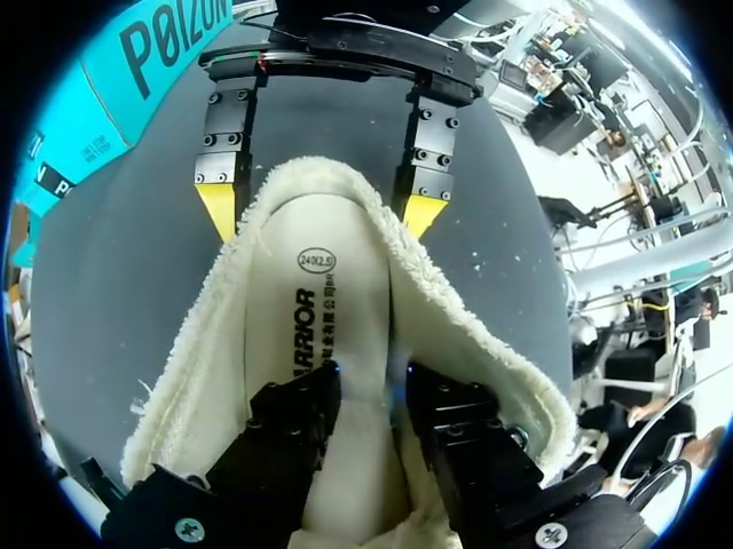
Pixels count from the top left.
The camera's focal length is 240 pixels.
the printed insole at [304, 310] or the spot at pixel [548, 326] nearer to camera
printed insole at [304, 310]
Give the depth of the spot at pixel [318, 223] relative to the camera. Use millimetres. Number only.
109
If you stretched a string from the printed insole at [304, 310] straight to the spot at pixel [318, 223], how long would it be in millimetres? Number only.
40
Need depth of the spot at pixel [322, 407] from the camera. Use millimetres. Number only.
78
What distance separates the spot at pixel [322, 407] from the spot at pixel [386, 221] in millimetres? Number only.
81
